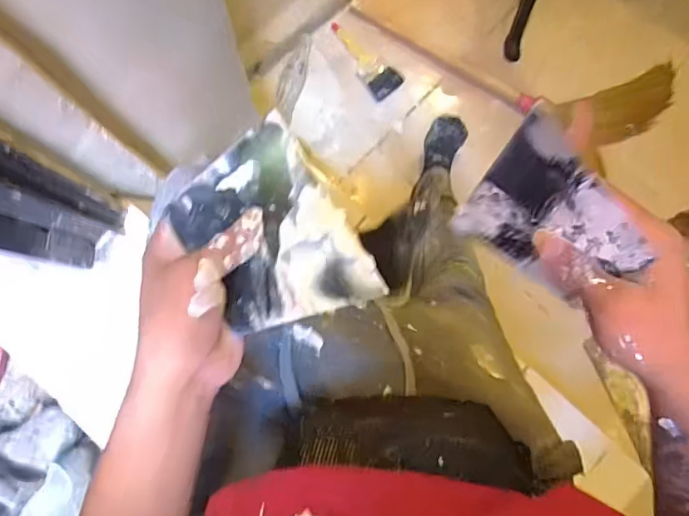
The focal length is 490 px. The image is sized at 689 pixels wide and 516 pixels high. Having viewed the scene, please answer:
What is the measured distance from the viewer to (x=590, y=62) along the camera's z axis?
3.987ft

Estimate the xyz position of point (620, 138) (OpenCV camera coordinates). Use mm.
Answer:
(685, -296, 1219)

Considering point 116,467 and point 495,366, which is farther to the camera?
point 495,366

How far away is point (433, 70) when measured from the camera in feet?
3.87

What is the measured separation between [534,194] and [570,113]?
3.259ft

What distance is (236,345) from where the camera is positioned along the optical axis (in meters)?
0.30

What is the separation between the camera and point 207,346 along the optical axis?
0.27m

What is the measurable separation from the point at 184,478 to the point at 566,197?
26.7 cm

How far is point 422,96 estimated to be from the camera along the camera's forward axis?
3.869 ft

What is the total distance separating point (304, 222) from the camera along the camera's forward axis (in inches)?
12.43

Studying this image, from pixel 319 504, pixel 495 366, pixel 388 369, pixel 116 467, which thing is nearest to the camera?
pixel 116 467

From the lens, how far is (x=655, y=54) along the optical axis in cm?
124.4

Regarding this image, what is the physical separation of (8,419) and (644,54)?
160.0cm

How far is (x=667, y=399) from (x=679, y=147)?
1179mm

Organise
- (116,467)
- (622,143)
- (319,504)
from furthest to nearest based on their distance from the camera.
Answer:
(622,143) → (319,504) → (116,467)

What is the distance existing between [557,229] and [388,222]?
1.832 feet

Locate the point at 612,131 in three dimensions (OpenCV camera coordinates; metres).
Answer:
(0.660, -0.313, 1.211)

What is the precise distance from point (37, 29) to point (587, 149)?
1.19 m

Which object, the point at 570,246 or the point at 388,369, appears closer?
the point at 570,246

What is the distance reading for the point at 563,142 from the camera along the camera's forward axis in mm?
1165

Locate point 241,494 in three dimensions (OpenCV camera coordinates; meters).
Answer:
(-0.064, 0.147, 0.305)

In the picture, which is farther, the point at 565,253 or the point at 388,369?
the point at 388,369

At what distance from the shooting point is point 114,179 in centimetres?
53.0
